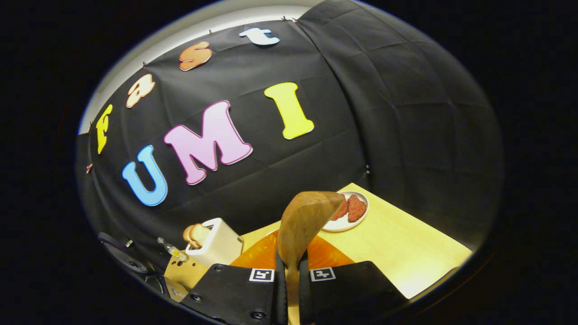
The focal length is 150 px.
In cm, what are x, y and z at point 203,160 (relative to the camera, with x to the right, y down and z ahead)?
(-37.8, -2.9, 56.3)

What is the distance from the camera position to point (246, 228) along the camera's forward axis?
2.208ft

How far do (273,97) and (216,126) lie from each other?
0.299m

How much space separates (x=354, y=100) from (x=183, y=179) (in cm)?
100.0

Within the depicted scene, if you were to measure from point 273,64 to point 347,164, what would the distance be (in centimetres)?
74.6

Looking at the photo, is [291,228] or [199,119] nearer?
[291,228]

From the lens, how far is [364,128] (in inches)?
28.76

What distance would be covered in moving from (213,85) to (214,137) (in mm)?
293

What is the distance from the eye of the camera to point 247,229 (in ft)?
2.219

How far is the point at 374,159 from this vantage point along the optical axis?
2.525ft

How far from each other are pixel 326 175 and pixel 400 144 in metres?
0.460

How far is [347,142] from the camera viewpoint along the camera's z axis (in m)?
0.762

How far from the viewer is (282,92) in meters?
0.614

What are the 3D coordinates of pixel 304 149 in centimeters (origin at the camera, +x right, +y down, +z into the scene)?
(7.3, -9.3, 69.4)

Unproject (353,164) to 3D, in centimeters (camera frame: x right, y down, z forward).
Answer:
(37.9, -1.7, 80.4)

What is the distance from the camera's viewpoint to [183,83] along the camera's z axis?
0.447m

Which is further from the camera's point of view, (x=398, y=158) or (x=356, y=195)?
(x=398, y=158)

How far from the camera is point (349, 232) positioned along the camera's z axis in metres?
0.371

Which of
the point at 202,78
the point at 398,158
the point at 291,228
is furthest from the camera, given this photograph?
the point at 398,158

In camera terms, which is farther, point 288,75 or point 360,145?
point 360,145

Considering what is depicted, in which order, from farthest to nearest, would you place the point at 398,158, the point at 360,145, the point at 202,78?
the point at 360,145
the point at 398,158
the point at 202,78

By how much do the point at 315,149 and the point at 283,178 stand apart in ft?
0.754

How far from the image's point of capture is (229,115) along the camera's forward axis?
0.566 metres
